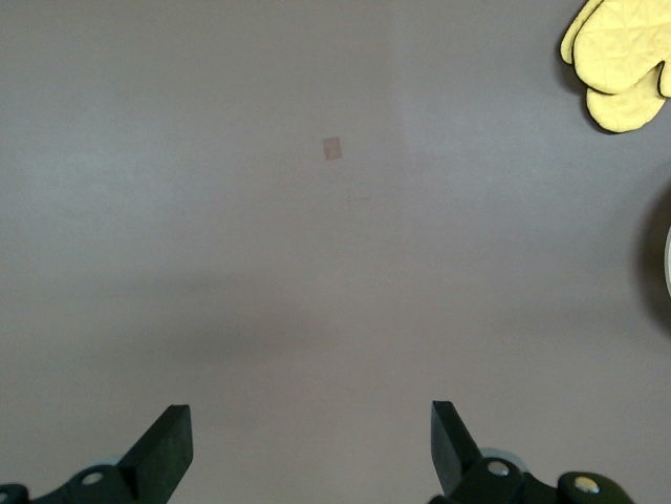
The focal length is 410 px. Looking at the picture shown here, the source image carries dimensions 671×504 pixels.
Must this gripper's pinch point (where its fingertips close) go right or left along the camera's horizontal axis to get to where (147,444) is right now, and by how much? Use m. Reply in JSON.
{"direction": "left", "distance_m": 0.047}

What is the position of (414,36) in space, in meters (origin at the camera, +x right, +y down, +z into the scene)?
(0.103, -0.299, 0.548)

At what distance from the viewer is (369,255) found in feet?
1.927

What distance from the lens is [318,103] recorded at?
56.3 centimetres

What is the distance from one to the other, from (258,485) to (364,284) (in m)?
0.366

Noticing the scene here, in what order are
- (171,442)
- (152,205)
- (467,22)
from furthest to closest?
(152,205)
(467,22)
(171,442)

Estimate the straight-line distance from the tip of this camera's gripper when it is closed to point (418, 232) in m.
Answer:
0.446

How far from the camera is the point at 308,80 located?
0.560 meters

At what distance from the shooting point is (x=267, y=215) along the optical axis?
0.584m

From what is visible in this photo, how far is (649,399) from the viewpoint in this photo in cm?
60.1

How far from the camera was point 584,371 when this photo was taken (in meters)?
0.599

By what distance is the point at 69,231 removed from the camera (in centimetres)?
59.8

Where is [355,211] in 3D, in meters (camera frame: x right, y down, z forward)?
(0.024, -0.064, 0.580)

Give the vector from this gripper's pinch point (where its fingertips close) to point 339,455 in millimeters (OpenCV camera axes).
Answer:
(11, 246, 465)

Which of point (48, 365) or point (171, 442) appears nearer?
point (171, 442)

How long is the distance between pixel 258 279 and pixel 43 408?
407 mm

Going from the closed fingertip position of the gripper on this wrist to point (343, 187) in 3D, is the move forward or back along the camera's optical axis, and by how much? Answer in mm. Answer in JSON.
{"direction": "forward", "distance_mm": 412}

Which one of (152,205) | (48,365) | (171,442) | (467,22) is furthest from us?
(48,365)

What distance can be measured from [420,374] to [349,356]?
11.0 centimetres

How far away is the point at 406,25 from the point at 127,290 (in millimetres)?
550

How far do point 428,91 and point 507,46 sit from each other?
121mm

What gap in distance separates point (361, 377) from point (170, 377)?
0.293 meters

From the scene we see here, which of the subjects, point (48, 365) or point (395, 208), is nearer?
point (395, 208)

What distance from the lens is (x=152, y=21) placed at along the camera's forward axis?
0.556 meters

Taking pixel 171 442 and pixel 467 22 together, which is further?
pixel 467 22

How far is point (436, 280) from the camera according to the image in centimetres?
58.9

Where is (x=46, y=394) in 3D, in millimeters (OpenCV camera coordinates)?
(-459, 216, 632)
